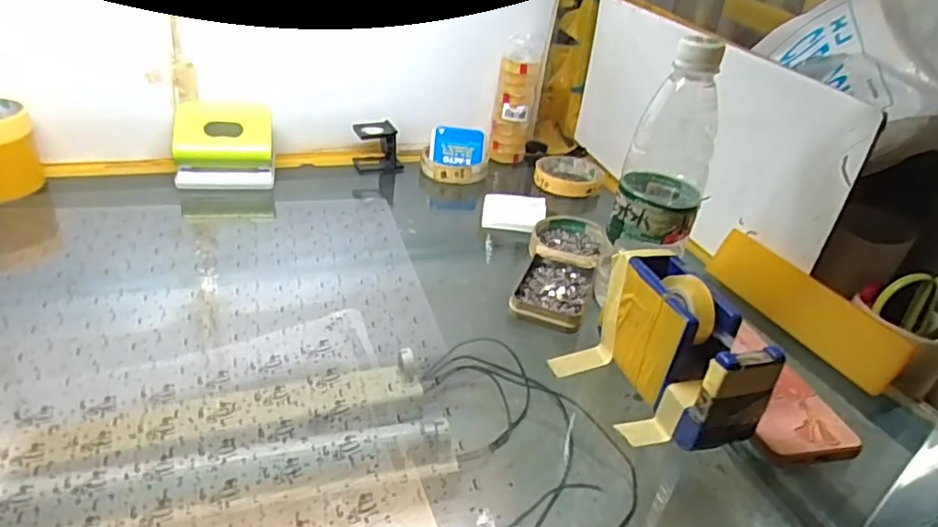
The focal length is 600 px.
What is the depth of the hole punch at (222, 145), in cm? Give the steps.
Opposite edges: (171, 145), (273, 145)
True size ≈ 11.1 cm
Size in pixels = 273 - 171 = 102 px
Depth = focal length * true size / size in pixels = 600 * 11.1 / 102 = 65.3 cm
